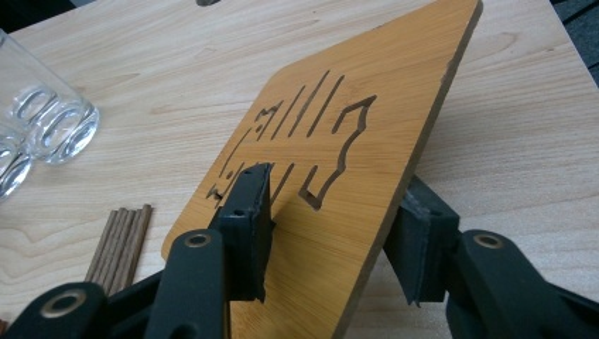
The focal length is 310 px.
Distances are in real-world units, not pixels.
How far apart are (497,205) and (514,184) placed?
0.013m

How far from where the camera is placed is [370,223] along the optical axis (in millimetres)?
72

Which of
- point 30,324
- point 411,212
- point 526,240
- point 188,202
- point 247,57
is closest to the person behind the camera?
point 30,324

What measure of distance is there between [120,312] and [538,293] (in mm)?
79

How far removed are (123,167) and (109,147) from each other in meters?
0.033

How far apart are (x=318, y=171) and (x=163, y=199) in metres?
0.141

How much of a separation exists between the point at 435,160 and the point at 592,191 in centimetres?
5.9

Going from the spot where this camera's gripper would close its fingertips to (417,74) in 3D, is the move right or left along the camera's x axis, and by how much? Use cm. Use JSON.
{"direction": "right", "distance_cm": 2.5}

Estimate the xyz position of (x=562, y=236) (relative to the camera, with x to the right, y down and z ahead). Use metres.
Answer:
(0.102, 0.026, 0.118)

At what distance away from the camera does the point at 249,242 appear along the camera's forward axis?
7.4 cm

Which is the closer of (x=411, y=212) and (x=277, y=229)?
(x=411, y=212)

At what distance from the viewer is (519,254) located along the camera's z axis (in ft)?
0.203

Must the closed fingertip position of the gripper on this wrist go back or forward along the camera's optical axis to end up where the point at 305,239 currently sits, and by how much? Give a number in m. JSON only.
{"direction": "back", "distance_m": 0.029}

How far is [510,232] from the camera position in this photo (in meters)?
0.124

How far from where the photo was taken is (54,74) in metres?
0.242

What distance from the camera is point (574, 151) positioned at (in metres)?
0.131

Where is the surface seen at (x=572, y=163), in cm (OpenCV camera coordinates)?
(11.6, -0.3, 12.9)

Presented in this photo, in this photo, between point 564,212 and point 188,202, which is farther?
point 188,202

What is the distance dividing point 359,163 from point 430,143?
8.7cm

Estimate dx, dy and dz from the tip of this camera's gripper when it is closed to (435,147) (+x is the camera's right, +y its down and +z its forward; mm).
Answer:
(60, -17, 40)

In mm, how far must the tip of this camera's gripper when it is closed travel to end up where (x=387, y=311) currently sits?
60

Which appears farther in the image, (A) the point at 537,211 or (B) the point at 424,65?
(A) the point at 537,211

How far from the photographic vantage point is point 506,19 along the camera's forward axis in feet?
0.579

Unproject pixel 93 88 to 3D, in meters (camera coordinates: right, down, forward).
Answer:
(-0.204, -0.081, 0.304)

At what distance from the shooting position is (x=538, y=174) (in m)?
0.131

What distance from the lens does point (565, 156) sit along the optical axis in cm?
13.1

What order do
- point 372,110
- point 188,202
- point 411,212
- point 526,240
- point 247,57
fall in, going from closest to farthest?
point 411,212, point 372,110, point 526,240, point 188,202, point 247,57
